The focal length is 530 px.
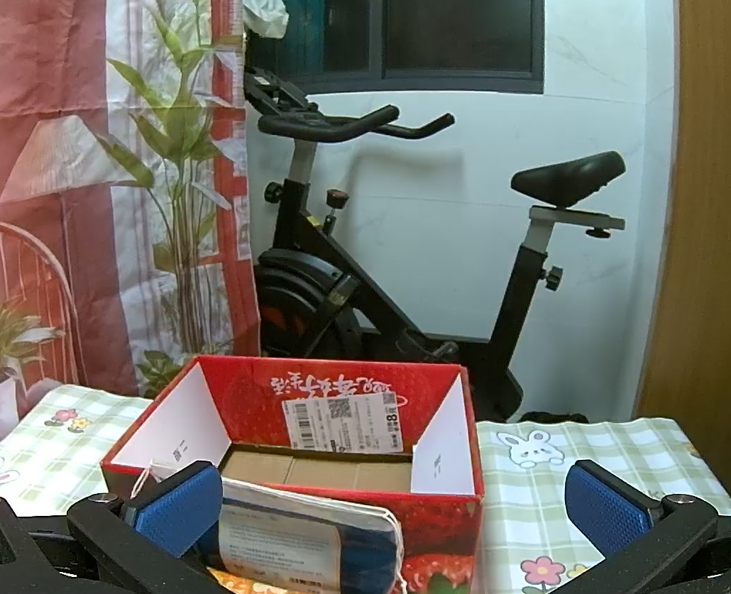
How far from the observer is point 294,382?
577 millimetres

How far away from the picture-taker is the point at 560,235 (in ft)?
4.275

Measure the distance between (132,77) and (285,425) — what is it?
67.8cm

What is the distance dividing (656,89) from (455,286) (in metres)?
0.750

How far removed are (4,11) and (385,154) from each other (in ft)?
3.473

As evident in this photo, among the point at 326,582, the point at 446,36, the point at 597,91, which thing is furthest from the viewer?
the point at 446,36

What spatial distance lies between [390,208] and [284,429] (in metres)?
0.980

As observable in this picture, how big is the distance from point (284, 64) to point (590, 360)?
1323 mm

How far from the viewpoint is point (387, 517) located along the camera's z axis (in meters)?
0.290

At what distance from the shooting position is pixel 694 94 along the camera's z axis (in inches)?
23.43

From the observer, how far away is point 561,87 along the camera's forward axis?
1.207 metres

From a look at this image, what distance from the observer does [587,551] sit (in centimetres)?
42.9

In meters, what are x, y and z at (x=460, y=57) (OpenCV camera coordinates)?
(0.263, -0.698, 1.407)

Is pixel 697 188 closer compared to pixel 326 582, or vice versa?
pixel 326 582

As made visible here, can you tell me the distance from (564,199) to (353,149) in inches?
27.29

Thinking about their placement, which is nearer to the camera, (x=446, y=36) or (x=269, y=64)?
(x=446, y=36)

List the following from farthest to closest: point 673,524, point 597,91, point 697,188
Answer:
1. point 597,91
2. point 697,188
3. point 673,524

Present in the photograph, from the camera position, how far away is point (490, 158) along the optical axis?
1.331m

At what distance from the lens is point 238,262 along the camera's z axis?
1.188m

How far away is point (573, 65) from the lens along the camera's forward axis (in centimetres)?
117.5

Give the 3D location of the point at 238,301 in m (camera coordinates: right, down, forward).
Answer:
(-0.293, 0.007, 1.198)

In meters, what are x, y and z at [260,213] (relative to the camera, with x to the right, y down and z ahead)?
(-0.275, -0.218, 1.358)

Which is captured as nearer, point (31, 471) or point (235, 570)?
point (235, 570)
